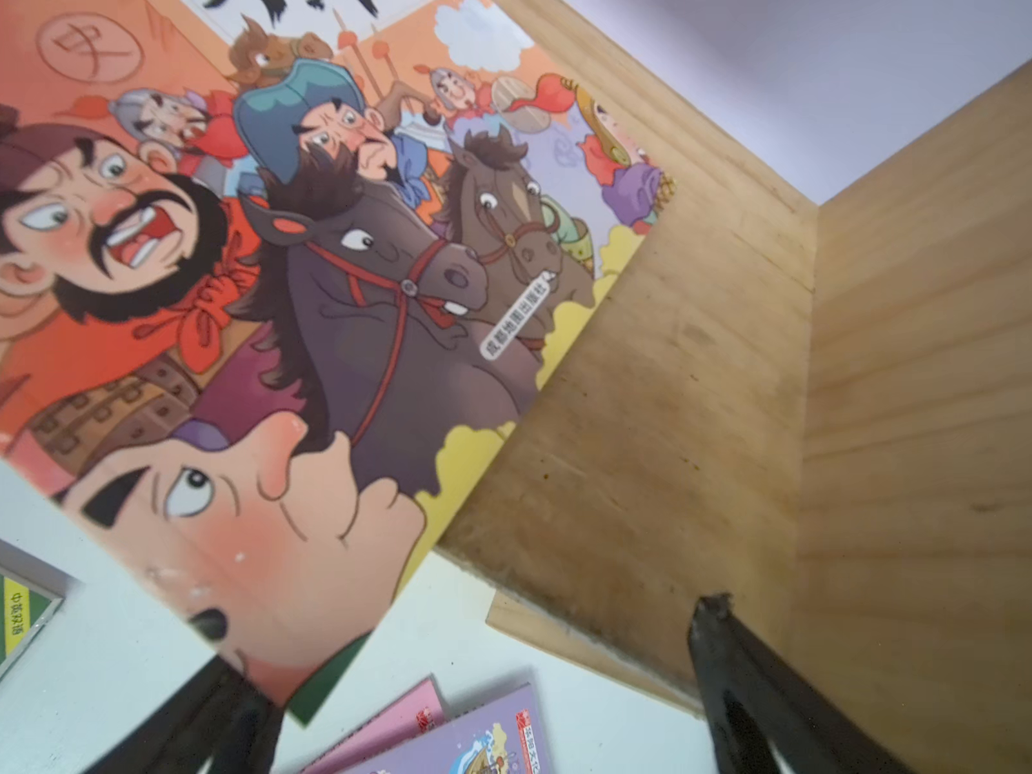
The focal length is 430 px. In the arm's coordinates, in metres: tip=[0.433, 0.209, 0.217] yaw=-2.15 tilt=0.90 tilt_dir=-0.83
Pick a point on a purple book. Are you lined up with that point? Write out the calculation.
Purple book: pixel (493, 740)
Where the gripper would land if lowered straight down: (490, 625)
Gap right in the picture ≈ 0.067 m
Gap up in the picture ≈ -0.075 m
Picture right, in the arm's axes = (cos(yaw), sin(yaw)) = (cos(-2.15), sin(-2.15)) = (-0.547, -0.837)
Picture up, in the arm's axes = (-sin(yaw), cos(yaw)) = (0.837, -0.547)
Move = gap right × picture right + gap up × picture up = 0.067 × (-0.547, -0.837) + (-0.075) × (0.837, -0.547) = (-0.099, -0.015) m
Goal = tip + move = (0.433, 0.209) + (-0.099, -0.015) = (0.334, 0.194) m
Length of the move = √((-0.099)² + (-0.015)²) = 0.100 m
Lined up (within 0.02 m)? 0.100 ≥ 0.02, so no
